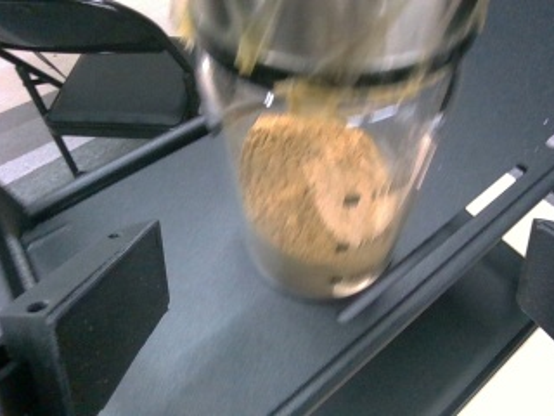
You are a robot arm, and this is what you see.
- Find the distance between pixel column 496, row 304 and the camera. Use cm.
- roughly 45.4 cm
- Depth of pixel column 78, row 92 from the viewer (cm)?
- roughly 117.9 cm
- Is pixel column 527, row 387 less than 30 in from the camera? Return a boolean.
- true
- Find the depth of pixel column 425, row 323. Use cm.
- roughly 44.7 cm
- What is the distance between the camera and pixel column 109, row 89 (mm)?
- roughly 1174 mm
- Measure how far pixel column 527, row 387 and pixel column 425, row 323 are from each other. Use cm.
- roughly 12.8 cm
